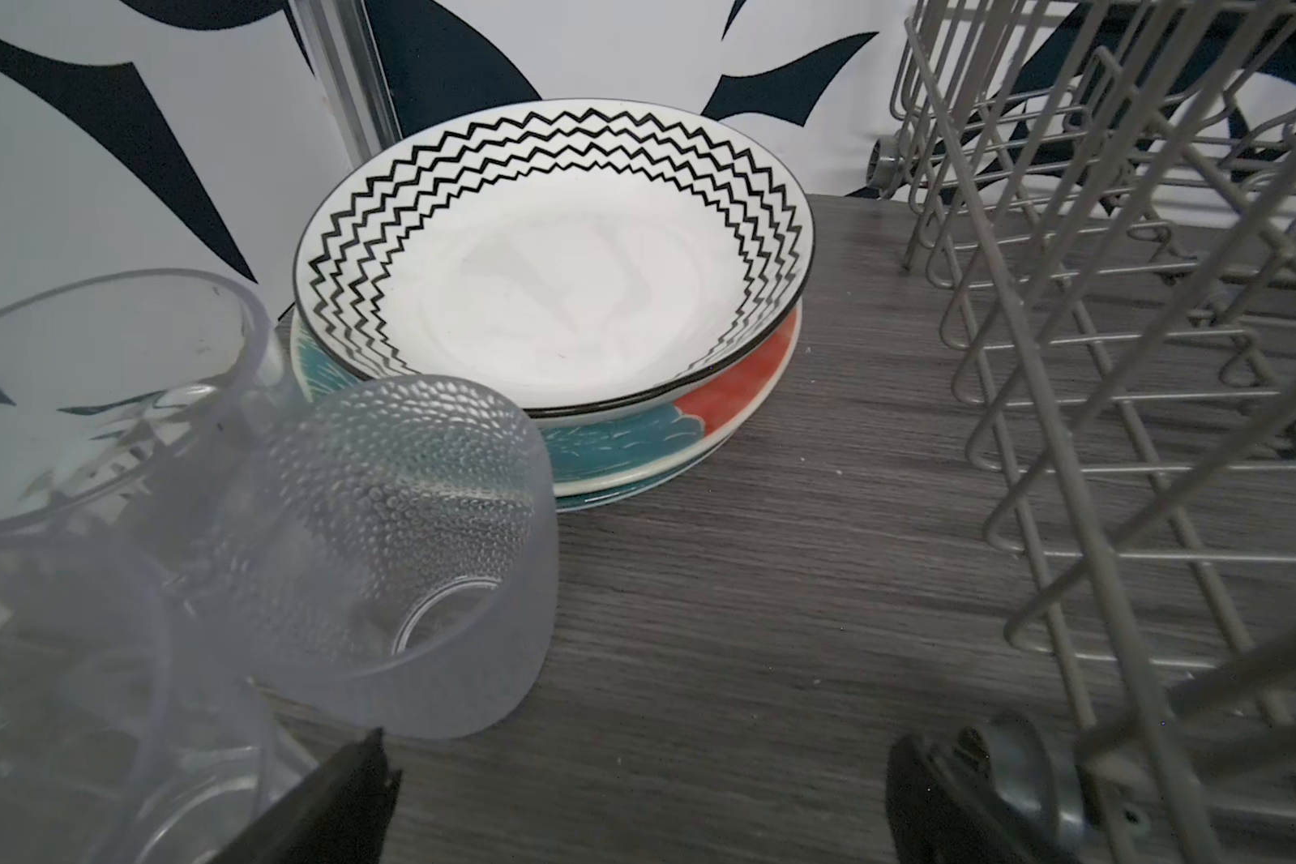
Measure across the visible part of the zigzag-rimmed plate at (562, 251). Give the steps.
Actual size ≈ 19.9 cm
Opposite edges: (295, 277), (813, 240)
Size in the image = sqrt((813 - 295)^2 + (277 - 240)^2) = 519 px
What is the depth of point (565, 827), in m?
0.145
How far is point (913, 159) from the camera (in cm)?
35.1
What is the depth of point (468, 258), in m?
0.260
